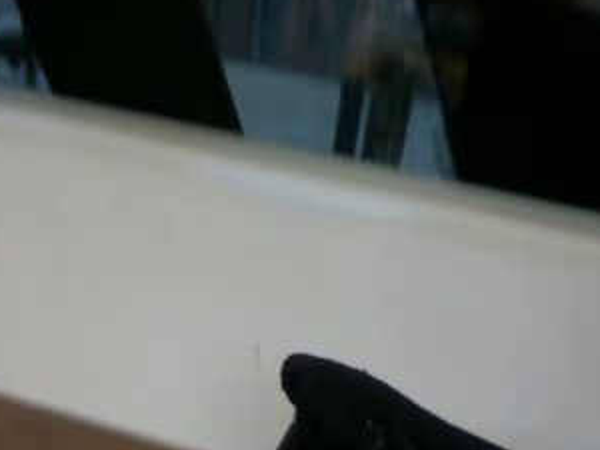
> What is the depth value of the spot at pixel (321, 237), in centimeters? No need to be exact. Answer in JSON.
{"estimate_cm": 62}
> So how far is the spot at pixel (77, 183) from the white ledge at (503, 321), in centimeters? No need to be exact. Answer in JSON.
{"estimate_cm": 44}
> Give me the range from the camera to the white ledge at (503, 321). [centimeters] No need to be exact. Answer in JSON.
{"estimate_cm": 60}
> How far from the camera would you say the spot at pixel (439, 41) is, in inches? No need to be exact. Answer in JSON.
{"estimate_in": 22}
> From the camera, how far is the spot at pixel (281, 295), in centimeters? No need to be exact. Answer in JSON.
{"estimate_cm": 66}
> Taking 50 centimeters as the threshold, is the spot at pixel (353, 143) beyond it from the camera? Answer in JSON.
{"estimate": true}
